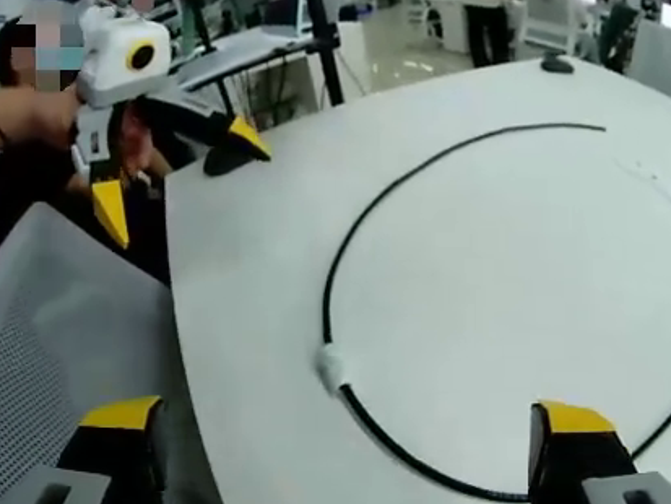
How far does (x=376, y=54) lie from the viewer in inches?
148.49

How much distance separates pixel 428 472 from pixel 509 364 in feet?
0.31

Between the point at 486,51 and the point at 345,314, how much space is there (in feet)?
12.04

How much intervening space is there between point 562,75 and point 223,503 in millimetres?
1001

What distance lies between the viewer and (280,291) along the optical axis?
304 millimetres

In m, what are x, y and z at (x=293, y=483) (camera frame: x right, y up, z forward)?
(-0.026, -0.146, 0.180)

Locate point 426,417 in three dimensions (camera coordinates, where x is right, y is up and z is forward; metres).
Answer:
(0.059, -0.107, 0.199)

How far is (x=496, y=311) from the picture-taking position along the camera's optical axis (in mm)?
246

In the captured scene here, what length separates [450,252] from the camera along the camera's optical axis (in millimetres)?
299

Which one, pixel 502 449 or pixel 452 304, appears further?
pixel 452 304

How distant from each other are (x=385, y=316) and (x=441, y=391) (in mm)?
76

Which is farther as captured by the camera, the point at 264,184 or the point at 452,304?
the point at 264,184

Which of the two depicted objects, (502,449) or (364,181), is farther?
(364,181)

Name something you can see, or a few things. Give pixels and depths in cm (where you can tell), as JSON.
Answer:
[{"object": "gland", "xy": [332, 366], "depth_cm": 23.4}, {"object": "mesh chair", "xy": [46, 356]}]

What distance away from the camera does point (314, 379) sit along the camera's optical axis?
0.23 m

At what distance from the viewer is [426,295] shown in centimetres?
27.2

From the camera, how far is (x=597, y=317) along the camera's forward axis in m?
0.21

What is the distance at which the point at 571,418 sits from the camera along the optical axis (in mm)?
77
